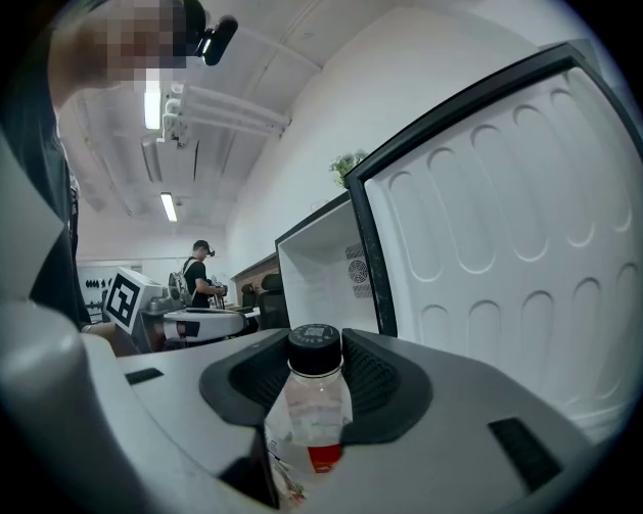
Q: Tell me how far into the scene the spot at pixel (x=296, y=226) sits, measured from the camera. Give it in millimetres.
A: 474
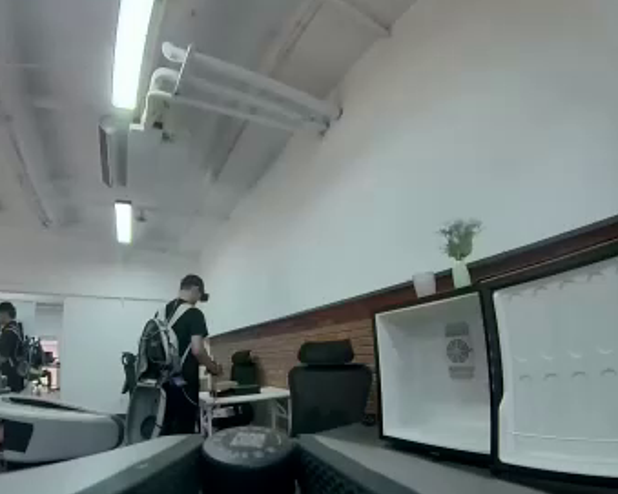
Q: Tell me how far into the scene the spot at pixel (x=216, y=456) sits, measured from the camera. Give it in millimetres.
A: 69
